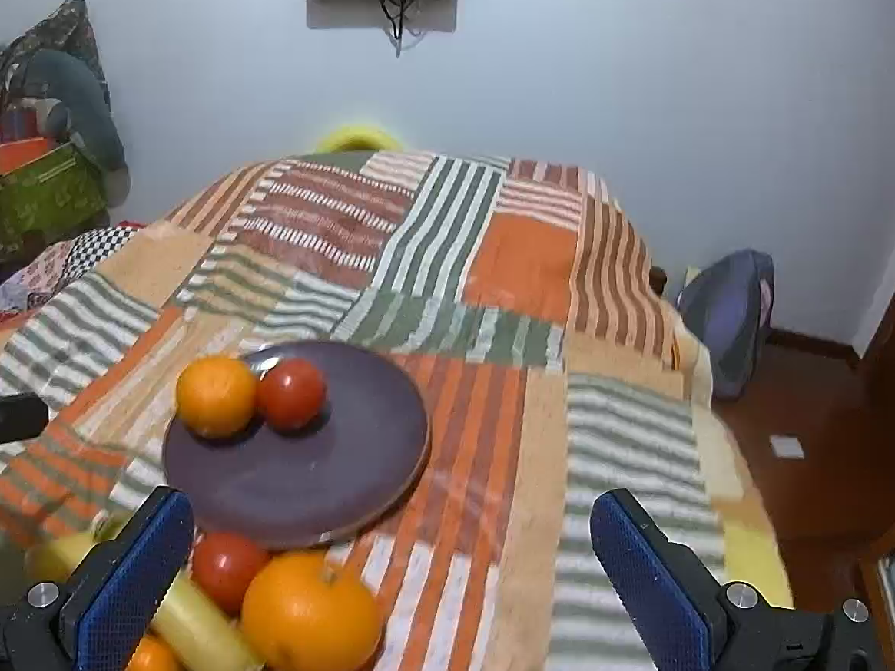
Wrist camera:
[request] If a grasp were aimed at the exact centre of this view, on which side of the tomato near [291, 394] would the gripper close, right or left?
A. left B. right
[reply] B
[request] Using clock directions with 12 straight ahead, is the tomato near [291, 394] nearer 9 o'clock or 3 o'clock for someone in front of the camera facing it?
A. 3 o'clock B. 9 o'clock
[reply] A
